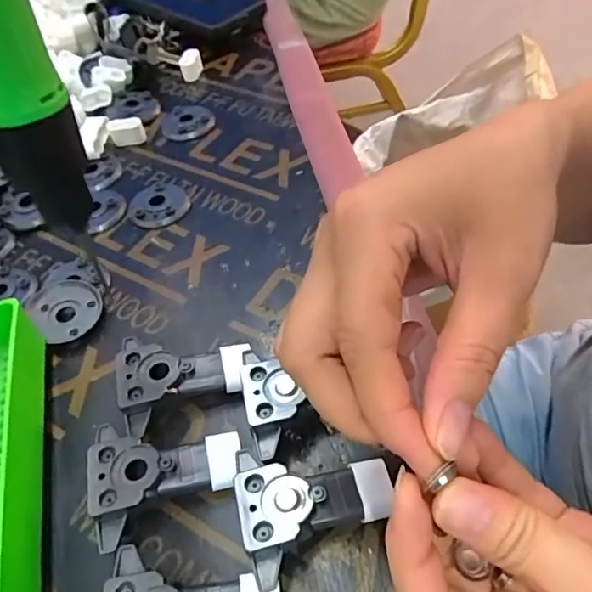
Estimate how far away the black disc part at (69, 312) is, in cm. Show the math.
Opposite edges: (37, 329), (99, 290)
Actual size ≈ 4.3 cm
Apparent size = sqrt((99 - 37)^2 + (329 - 290)^2) = 73 px
Focal length ≈ 550 px
Depth = focal length * actual size / apparent size = 550 * 4.3 / 73 = 32.4 cm
